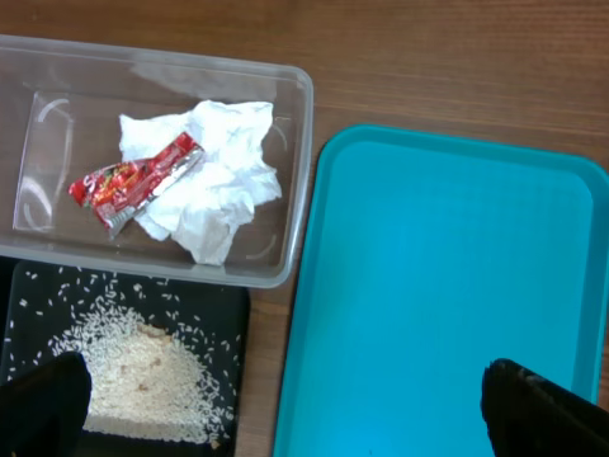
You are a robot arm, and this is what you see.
The camera is separated from the spot at (336, 221) by 43.0 centimetres.
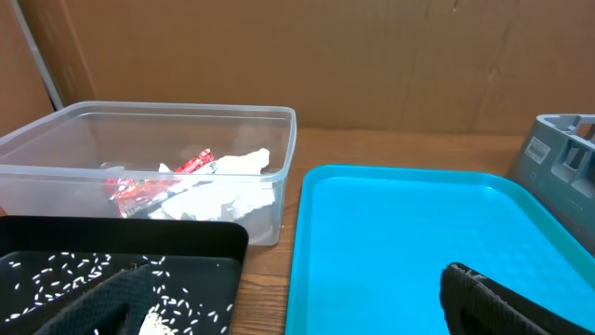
The camera is separated from the spot at (200, 148) by 45.4 centimetres.
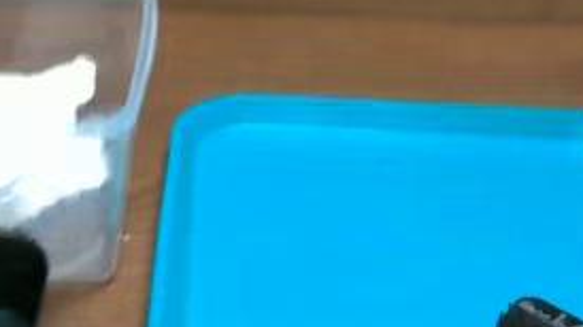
The camera is separated from the spot at (458, 15) by 63.7 centimetres.
